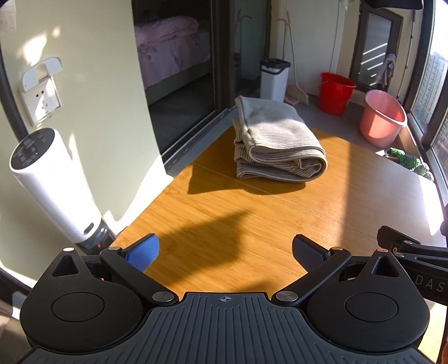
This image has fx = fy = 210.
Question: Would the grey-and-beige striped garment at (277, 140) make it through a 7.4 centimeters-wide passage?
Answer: Nope.

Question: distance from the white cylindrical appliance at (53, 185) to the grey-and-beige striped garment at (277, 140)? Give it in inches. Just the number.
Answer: 15

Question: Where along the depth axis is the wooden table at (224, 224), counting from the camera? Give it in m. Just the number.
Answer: 0.31

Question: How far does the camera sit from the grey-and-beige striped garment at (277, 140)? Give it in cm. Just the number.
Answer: 34

